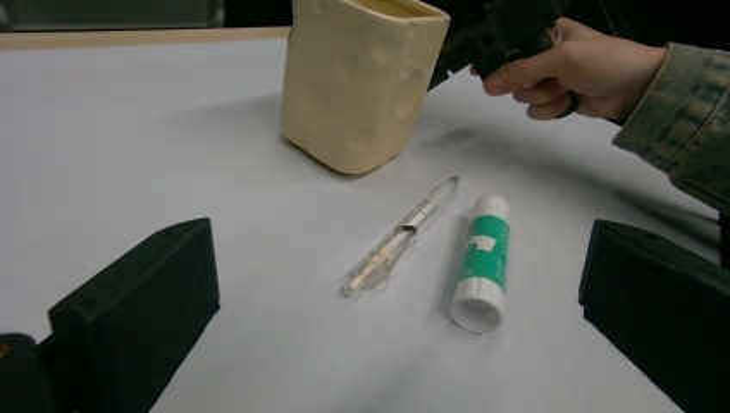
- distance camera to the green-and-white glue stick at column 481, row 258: 20 centimeters
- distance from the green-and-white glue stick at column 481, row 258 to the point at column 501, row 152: 20 centimeters
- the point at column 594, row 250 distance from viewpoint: 8 centimeters
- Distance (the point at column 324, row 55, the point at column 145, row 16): 170 centimeters
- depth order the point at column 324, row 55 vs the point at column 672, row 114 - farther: The point at column 672, row 114
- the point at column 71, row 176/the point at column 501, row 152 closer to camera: The point at column 71, row 176
